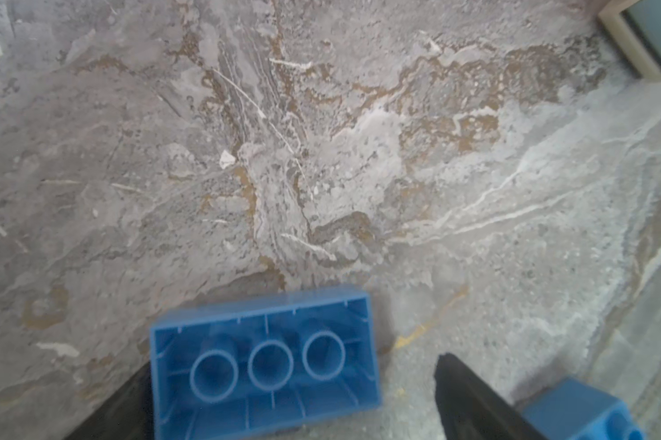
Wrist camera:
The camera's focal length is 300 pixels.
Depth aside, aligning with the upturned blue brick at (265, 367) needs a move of 1.1 centimeters left and 0.6 centimeters up.
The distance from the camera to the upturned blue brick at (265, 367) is 8.9 centimeters.
